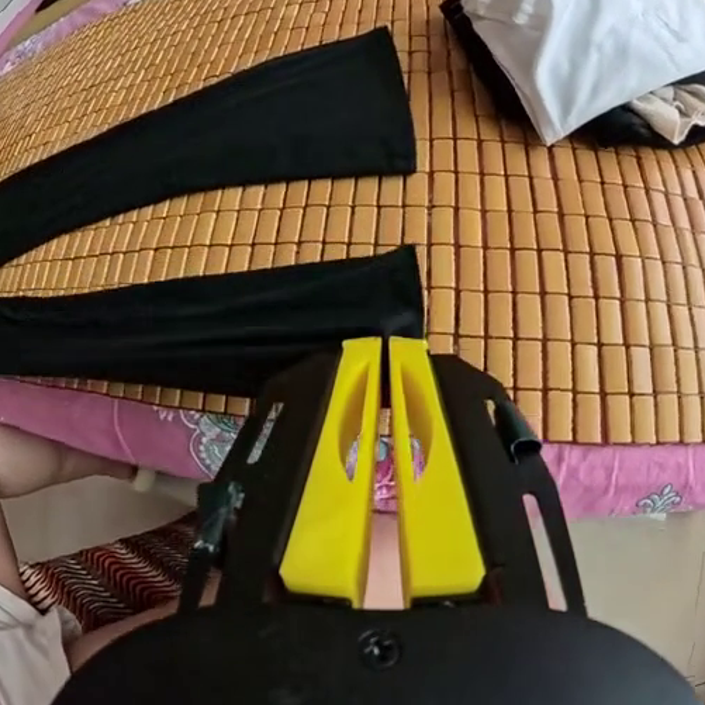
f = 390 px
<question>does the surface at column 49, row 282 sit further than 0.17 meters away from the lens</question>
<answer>Yes.</answer>
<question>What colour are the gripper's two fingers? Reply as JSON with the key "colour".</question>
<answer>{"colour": "yellow"}</answer>
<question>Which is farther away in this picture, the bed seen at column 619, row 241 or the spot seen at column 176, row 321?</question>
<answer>Probably the spot seen at column 176, row 321.</answer>
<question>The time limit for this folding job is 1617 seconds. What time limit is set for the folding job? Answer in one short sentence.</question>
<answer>The time limit is 1617 seconds.</answer>
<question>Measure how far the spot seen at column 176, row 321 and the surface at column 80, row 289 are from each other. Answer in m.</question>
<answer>About 0.169 meters, straight-line.</answer>
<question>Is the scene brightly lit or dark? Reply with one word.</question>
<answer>Bright</answer>
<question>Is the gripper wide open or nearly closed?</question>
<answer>Nearly closed, with a narrow gap</answer>
